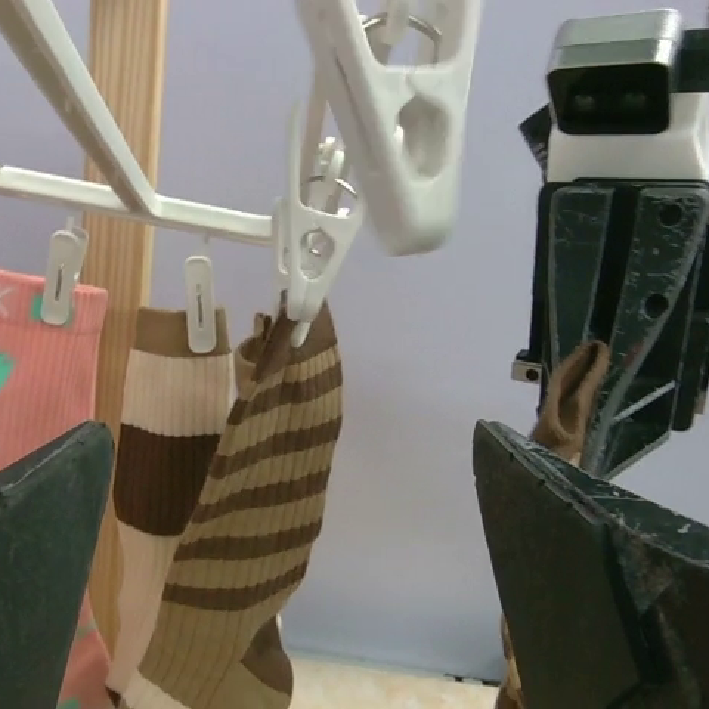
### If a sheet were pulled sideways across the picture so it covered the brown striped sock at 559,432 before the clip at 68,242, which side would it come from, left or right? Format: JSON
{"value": "right"}

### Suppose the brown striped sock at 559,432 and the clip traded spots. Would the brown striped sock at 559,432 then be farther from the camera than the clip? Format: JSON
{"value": "yes"}

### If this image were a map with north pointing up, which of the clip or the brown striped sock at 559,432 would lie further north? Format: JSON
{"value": "the clip"}

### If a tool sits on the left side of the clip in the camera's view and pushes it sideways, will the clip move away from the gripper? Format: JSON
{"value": "no"}

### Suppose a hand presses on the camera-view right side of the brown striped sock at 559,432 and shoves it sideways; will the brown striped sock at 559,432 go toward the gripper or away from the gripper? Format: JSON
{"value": "toward the gripper"}

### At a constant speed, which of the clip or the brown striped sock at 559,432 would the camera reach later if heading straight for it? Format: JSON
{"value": "the clip"}

